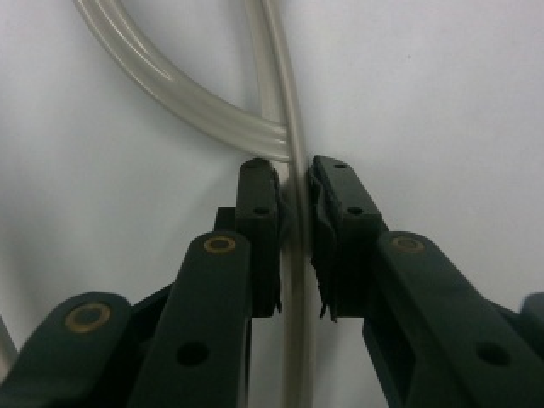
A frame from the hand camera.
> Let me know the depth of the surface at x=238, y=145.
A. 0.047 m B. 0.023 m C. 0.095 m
C
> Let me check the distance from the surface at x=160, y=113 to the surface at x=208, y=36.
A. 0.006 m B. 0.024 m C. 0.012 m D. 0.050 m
B
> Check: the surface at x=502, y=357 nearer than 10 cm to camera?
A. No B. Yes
B
